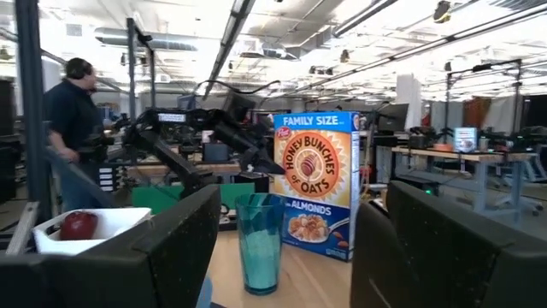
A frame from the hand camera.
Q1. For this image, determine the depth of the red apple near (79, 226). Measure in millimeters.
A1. That's 606 mm.

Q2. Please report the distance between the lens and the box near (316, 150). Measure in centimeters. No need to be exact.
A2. Estimated at 59 cm.

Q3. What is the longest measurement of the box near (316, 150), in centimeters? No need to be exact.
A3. Around 30 cm, longest side.

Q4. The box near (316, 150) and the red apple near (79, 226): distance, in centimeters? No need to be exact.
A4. 55 cm

